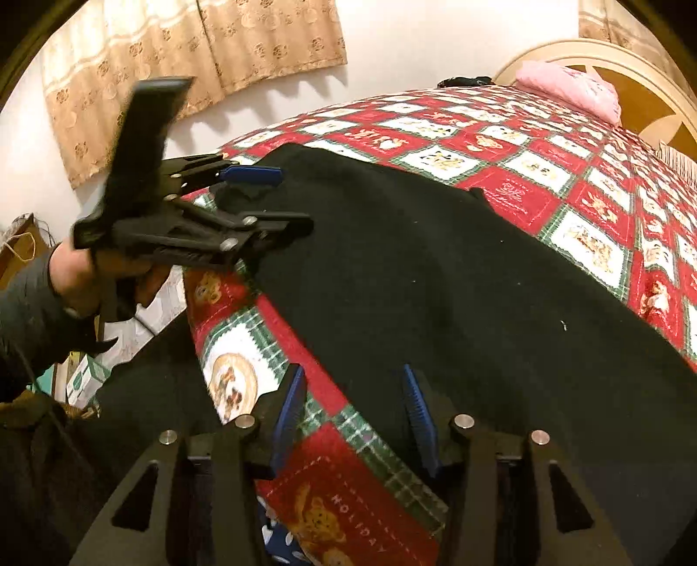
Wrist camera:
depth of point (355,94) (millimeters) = 1269
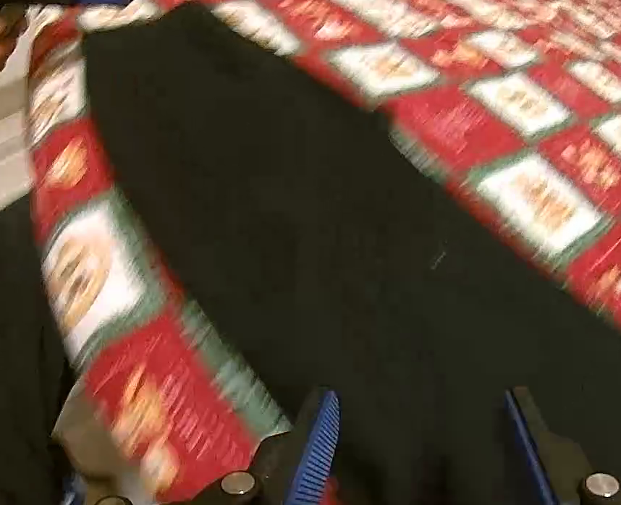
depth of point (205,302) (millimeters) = 199
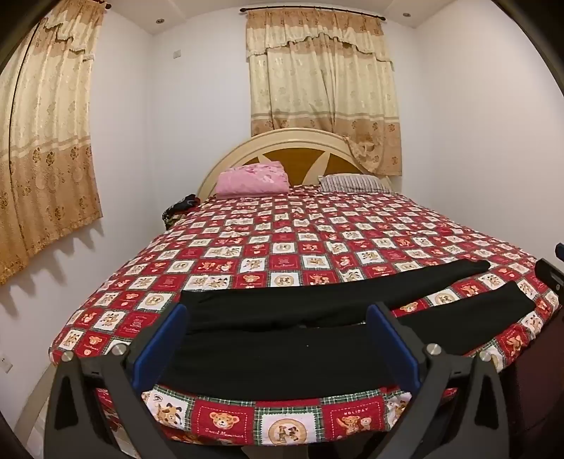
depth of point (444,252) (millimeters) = 583
